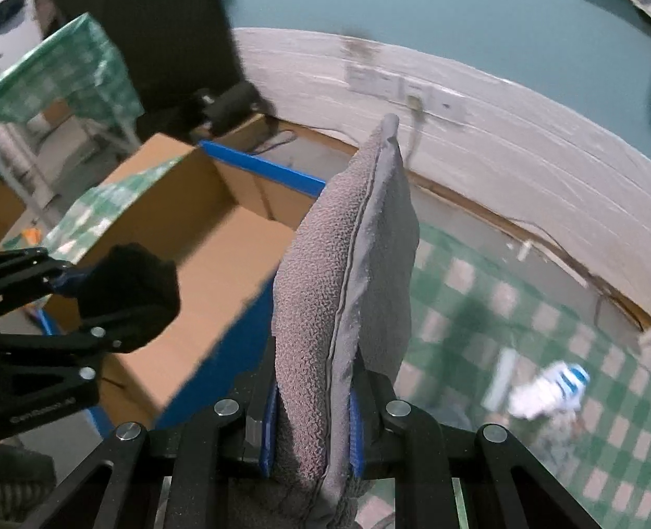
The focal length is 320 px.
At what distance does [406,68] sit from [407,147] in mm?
248

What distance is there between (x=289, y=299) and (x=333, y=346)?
20mm

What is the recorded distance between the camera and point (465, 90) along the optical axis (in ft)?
1.982

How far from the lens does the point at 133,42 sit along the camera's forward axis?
2.131ft

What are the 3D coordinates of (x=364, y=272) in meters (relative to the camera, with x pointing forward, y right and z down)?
(0.101, 0.012, 0.003)

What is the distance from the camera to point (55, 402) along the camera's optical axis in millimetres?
85

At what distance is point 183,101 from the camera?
3.067 ft

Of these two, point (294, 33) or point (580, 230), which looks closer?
point (580, 230)

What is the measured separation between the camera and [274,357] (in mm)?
98

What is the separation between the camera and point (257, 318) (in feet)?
0.826

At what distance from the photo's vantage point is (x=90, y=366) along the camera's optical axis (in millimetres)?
112

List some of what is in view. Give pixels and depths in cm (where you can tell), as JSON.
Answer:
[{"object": "box", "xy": [200, 262], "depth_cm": 40.9}, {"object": "grey fleece slipper-sock", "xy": [341, 294], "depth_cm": 9.7}, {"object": "checked cloth", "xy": [612, 450]}]

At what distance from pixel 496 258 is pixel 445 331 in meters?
0.565

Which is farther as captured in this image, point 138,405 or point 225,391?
point 138,405

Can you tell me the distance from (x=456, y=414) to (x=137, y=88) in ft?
3.623

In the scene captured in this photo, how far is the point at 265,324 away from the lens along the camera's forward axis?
0.881 ft

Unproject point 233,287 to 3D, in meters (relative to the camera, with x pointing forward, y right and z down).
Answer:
(0.382, -0.112, 0.028)

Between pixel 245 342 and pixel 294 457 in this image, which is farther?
pixel 245 342
